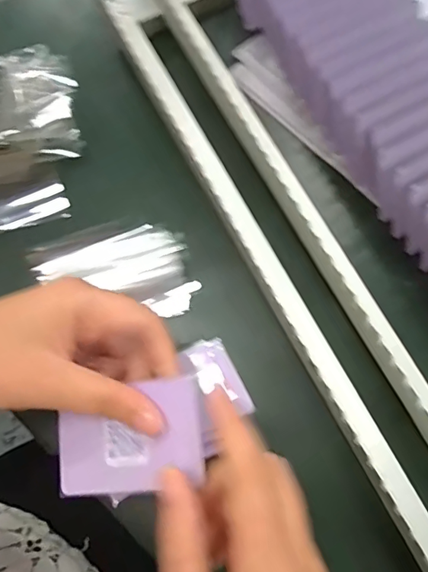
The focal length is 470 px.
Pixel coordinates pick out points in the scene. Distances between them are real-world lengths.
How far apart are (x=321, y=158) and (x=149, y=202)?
13.9 centimetres

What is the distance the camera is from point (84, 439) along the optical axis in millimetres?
257

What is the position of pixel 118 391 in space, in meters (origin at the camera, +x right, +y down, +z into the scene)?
(-0.046, 0.052, 0.232)

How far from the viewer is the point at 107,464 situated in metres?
0.25

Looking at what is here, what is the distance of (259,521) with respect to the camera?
18.5 cm

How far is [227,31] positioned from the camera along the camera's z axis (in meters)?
0.40

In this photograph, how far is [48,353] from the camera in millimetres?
233

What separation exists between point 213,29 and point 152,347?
304mm

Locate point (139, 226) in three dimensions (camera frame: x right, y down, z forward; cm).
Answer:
(-5.2, -4.2, 34.6)

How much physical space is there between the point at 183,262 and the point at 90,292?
10.6 cm

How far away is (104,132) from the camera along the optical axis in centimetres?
37.3

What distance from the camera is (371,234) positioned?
0.35 m

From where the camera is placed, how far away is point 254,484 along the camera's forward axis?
193mm

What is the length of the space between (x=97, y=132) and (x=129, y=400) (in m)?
0.23

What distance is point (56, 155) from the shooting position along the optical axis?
35.4 cm

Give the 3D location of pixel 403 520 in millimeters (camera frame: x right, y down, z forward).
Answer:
(135, 166, 315)
